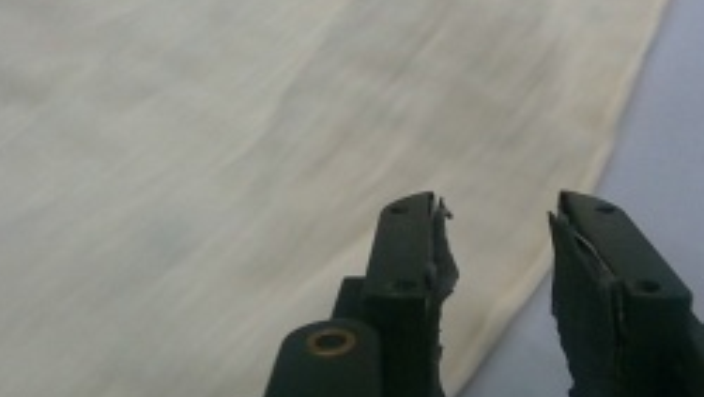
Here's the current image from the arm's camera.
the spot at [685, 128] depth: 0.154 metres
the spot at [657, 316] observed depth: 0.068 metres
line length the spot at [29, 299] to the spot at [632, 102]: 0.166 metres
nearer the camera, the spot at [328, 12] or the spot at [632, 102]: The spot at [632, 102]
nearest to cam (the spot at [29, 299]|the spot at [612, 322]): The spot at [612, 322]
